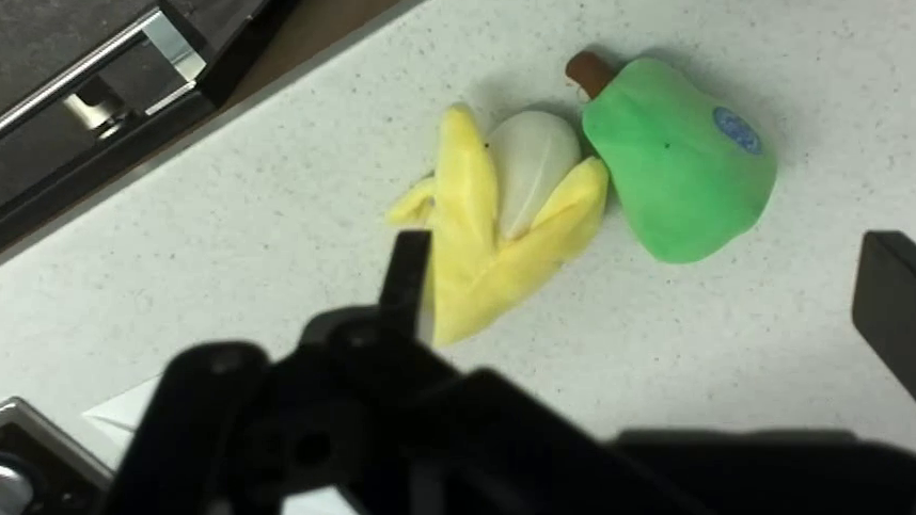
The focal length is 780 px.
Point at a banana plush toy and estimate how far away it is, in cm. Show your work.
Position in the image: (509, 203)
Endpoints: (438, 160), (544, 282)
Size in pixels = √((544 - 438)² + (282 - 160)²) = 162 px
True size ≈ 7.1 cm
Depth = focal length × true size / size in pixels = 780 × 7.1 / 162 = 34.2 cm
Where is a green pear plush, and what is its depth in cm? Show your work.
Position in the image: (690, 160)
Endpoints: (638, 59), (727, 242)
Size in pixels = √((727 - 638)² + (242 - 59)²) = 203 px
True size ≈ 8.2 cm
Depth = focal length × true size / size in pixels = 780 × 8.2 / 203 = 31.5 cm
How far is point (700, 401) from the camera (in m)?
0.444
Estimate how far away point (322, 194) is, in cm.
38.1
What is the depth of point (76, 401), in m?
0.465
